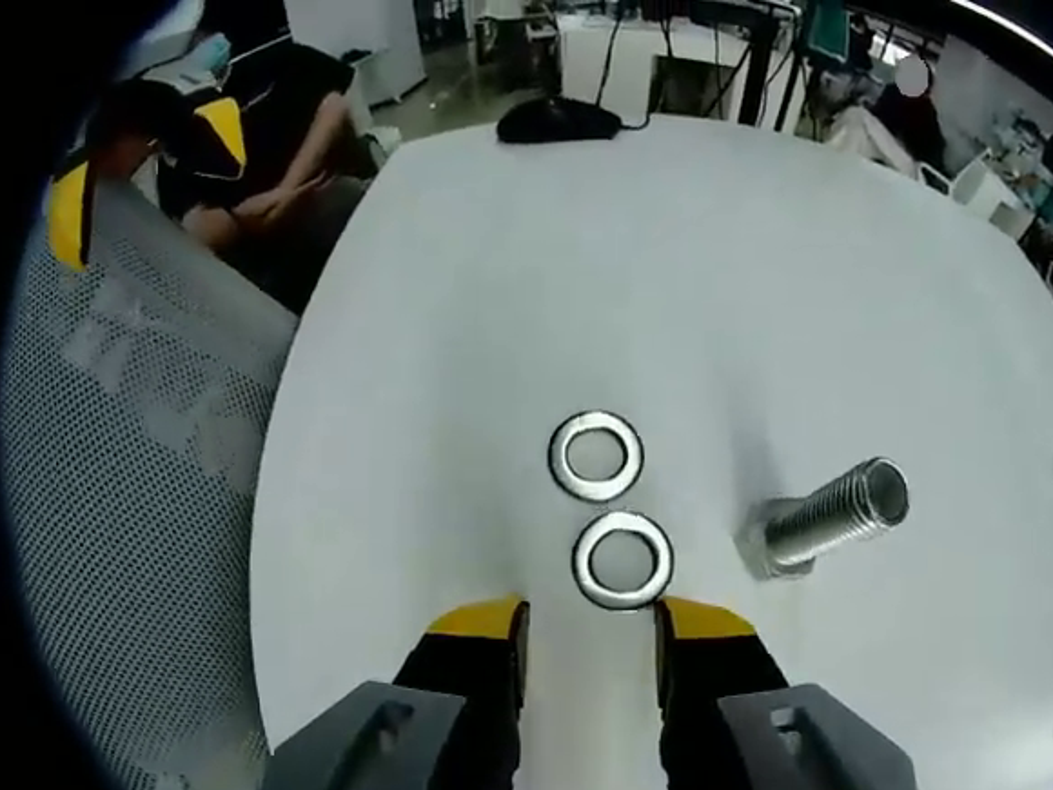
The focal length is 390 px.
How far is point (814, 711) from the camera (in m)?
0.046
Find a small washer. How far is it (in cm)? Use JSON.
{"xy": [616, 522], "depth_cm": 13.7}
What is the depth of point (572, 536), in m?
0.136
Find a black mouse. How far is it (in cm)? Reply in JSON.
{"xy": [547, 118], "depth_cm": 25.8}
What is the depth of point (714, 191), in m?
0.233
